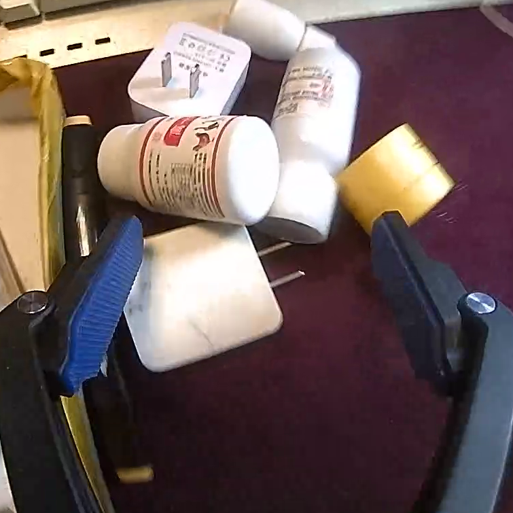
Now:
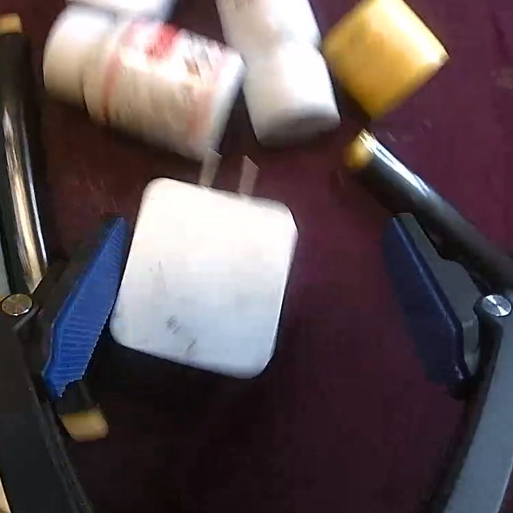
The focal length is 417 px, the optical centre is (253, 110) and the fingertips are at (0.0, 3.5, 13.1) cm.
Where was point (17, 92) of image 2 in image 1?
[86, 187]
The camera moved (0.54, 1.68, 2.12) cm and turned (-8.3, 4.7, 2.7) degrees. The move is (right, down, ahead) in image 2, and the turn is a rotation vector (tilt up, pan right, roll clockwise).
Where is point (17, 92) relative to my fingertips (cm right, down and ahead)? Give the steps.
In image 1: (86, 187)
Lens distortion: too large to triangulate
Depth by eye ~ 12.6 cm
Right of the camera ~ -8.1 cm
Down from the camera ~ -0.6 cm
Offset = (right, down, depth) - fingertips = (-8.1, -0.6, 12.6) - (0.0, 3.5, 13.1) = (-8.1, -4.1, -0.5) cm
If I closed now, would that point be between the fingertips? no
